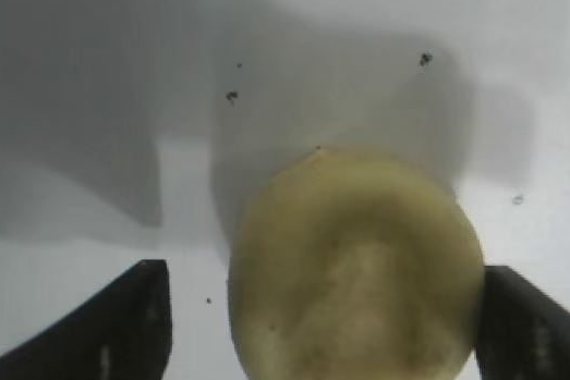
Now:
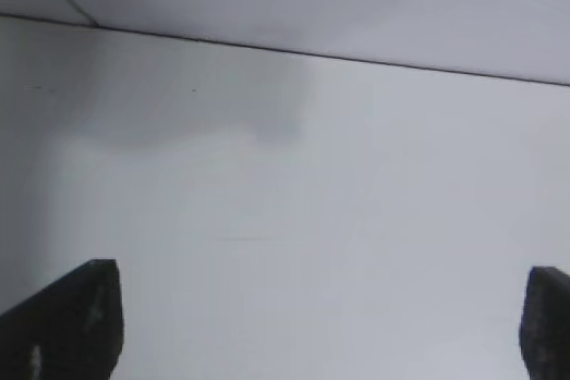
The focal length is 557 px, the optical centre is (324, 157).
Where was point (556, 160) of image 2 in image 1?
out of view
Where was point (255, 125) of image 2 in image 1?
out of view
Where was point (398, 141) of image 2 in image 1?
out of view
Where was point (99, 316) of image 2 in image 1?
on the gripper
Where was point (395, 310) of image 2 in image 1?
out of view
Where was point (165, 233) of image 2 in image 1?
out of view
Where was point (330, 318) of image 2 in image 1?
out of view
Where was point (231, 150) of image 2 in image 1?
out of view
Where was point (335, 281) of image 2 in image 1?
out of view
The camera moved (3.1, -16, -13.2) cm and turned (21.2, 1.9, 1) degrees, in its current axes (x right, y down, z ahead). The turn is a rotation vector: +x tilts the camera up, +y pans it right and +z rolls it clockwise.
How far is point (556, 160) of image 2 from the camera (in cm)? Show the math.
Same point in image 1: out of view, so can't triangulate
Depth by eye ≈ 30.9 cm
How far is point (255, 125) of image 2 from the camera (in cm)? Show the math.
Same point in image 1: out of view, so can't triangulate
Depth by eye ≈ 30.3 cm
